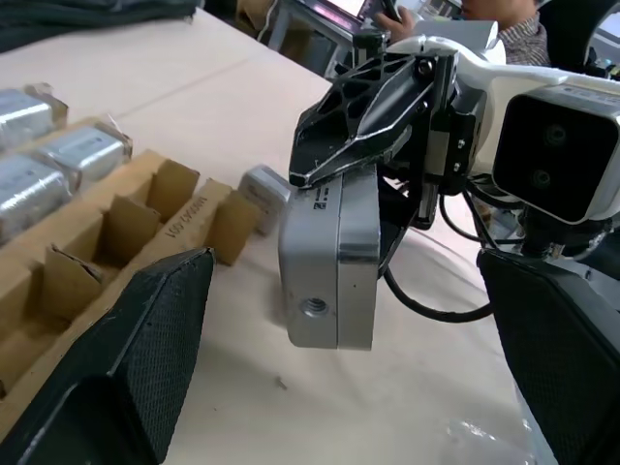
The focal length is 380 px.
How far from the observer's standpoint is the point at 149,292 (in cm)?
6.9

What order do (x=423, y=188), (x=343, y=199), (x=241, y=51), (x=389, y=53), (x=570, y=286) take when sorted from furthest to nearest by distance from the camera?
(x=241, y=51)
(x=423, y=188)
(x=389, y=53)
(x=343, y=199)
(x=570, y=286)

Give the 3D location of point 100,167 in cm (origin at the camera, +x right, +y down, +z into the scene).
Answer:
(-11.3, -3.6, 20.5)

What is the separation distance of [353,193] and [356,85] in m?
0.035

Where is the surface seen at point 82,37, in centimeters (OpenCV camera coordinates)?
(-23.6, -20.4, 39.3)

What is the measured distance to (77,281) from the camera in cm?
15.5

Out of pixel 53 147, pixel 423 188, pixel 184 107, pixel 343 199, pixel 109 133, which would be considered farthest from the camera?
pixel 184 107

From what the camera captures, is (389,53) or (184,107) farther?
(184,107)

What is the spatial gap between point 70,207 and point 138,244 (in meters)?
0.036

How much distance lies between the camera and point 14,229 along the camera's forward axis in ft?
0.520

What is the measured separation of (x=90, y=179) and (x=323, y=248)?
0.163m

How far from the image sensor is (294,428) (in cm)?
18.9

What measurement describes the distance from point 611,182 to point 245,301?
0.616ft

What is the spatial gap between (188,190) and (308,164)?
157 mm

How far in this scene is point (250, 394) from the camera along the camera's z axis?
0.192m

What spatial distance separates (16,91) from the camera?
0.215 metres

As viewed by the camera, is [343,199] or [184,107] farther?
[184,107]

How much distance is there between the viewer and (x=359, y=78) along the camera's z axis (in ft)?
0.387

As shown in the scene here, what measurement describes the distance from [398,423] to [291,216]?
17.7 centimetres

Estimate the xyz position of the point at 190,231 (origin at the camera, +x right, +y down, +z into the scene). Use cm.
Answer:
(-6.4, -0.1, 20.4)

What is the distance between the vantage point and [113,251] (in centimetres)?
20.7

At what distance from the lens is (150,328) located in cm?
6.4

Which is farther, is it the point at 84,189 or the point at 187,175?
the point at 187,175
